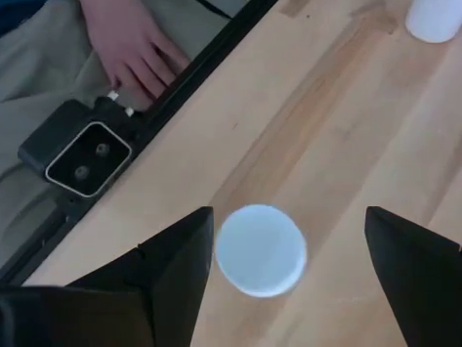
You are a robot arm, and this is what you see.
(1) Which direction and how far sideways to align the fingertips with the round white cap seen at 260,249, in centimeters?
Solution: left: 1.3
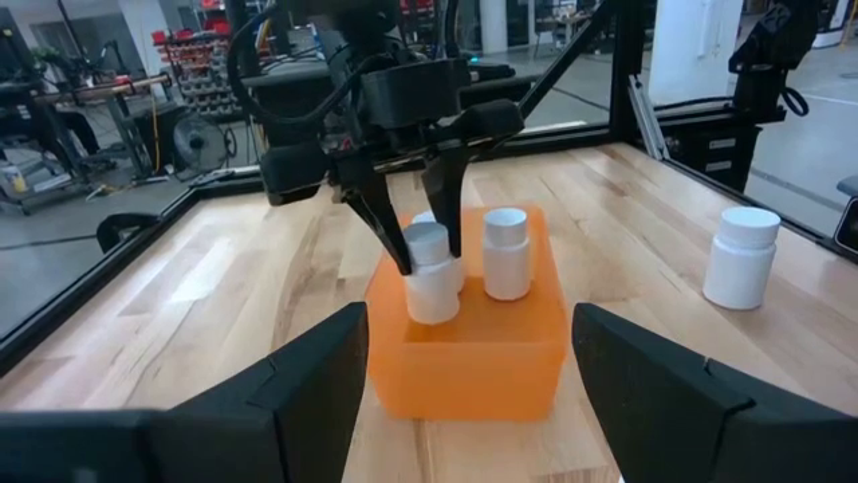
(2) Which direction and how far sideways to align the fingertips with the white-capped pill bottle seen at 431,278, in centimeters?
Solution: left: 1.2
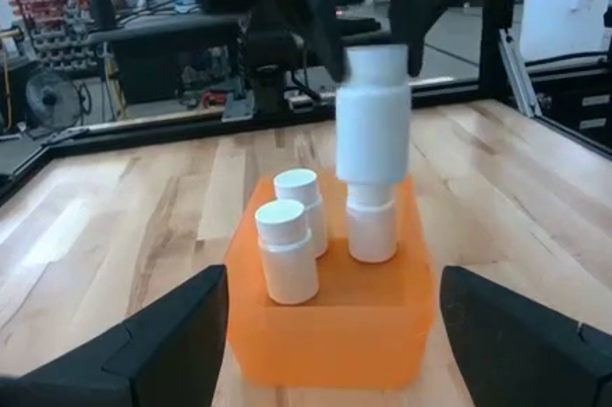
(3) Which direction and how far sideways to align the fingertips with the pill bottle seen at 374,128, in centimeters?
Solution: right: 2.8
